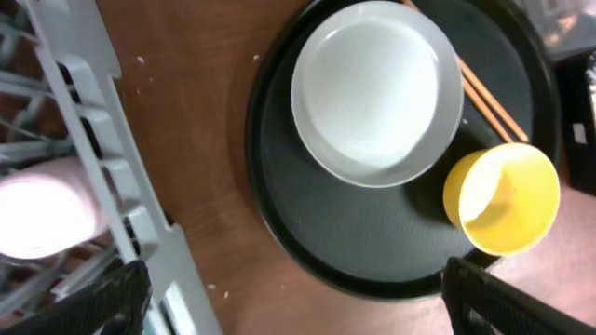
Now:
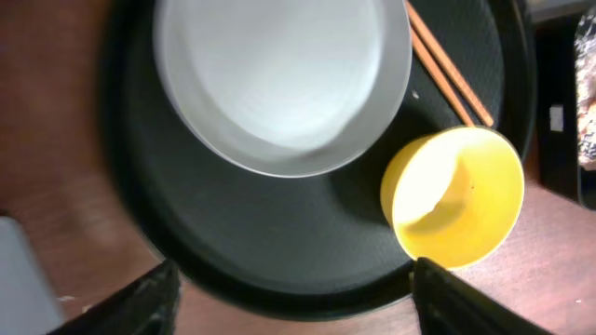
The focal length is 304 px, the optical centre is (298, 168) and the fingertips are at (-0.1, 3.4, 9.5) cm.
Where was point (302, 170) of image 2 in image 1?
[384, 182]
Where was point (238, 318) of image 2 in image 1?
[339, 302]
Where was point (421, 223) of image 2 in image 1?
[477, 221]
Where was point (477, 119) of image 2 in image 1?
[514, 137]
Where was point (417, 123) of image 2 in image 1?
[467, 143]
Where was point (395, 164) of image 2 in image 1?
[454, 175]
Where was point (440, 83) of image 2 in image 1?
[484, 111]
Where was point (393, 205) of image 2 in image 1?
[459, 207]
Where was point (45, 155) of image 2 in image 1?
[202, 179]
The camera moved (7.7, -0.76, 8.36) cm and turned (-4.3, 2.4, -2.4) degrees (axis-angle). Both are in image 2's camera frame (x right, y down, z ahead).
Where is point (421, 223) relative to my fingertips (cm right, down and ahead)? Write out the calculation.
Same point in image 1: (477, 221)
Lens distortion: small
Without the rotation = (477, 221) rotated by (4.3, -2.4, 2.4) degrees = (457, 204)
Disparity in x = 457 - 421 = 36 px
Pixels from centre = 457 - 298 = 159 px
Depth = (focal length × move right - pixels from centre × move ahead) / disparity = (304 × 7.7 - 159 × 8.36) / 36 = (2340.8 - 1329.24) / 36 = 1011.56 / 36 = 28.1 cm
Right of the camera = (x - centre x) × depth / focal length = (421 - 298) × 28.1 / 304 = 11.4 cm
Down from the camera = (y - centre y) × depth / focal length = (223 - 168) × 28.1 / 304 = 5.1 cm
From the fingertips = (right, down, depth) - fingertips = (11.4, 5.1, 28.1) - (-0.1, 3.4, 9.5) = (11.5, 1.7, 18.6) cm
Would closing now pinch that exact spot? no
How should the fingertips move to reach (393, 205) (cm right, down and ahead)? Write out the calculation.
Same point in image 1: (459, 207)
Lens distortion: small
Without the rotation = (459, 207) rotated by (4.3, -2.4, 2.4) degrees = (441, 190)
Disparity in x = 441 - 393 = 48 px
Pixels from centre = 441 - 298 = 143 px
Depth = (focal length × move right - pixels from centre × move ahead) / disparity = (304 × 7.7 - 143 × 8.36) / 48 = (2340.8 - 1195.48) / 48 = 1145.32 / 48 = 23.9 cm
Right of the camera = (x - centre x) × depth / focal length = (393 - 298) × 23.9 / 304 = 7.5 cm
Down from the camera = (y - centre y) × depth / focal length = (205 - 168) × 23.9 / 304 = 2.9 cm
From the fingertips = (right, down, depth) - fingertips = (7.5, 2.9, 23.9) - (-0.1, 3.4, 9.5) = (7.6, -0.5, 14.4) cm
Would closing now pinch that exact spot? no
